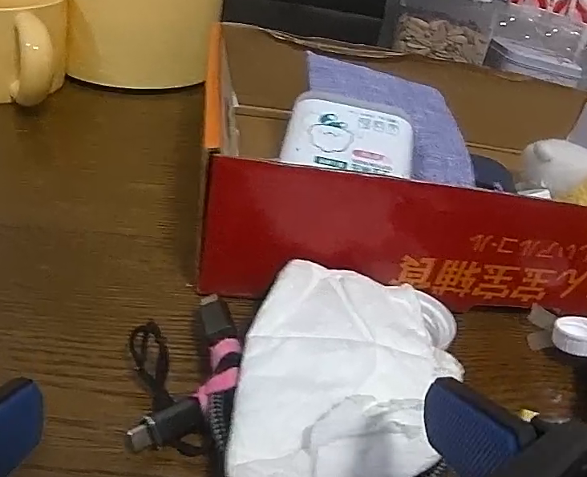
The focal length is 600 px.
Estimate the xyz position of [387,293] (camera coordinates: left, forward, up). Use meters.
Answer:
(-0.039, 0.247, -0.023)

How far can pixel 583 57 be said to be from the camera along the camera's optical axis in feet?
2.251

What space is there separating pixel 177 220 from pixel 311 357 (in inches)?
5.58

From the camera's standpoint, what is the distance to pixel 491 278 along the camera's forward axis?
27.5 centimetres

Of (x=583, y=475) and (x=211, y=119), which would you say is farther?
(x=211, y=119)

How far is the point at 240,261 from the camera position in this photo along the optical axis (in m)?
0.257

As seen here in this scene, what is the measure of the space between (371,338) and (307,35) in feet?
1.456

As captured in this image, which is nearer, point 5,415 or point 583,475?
point 583,475

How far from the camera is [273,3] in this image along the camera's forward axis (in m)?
0.574

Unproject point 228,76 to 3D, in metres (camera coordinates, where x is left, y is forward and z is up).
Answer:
(0.046, 0.416, 0.116)

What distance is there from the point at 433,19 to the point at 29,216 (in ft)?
1.495

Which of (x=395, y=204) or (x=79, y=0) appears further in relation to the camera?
(x=79, y=0)

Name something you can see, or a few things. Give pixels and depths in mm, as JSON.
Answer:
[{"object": "yellow mug", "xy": [7, 45], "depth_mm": 382}, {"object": "white packet", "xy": [346, 137], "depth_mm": 286}, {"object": "white face mask", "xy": [334, 390], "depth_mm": 192}]

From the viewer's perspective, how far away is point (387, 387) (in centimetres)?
19.9

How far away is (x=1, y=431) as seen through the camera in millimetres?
105

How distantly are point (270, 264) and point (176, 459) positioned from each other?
0.097m

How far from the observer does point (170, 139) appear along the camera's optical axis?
40.1 cm

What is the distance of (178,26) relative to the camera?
0.452 meters
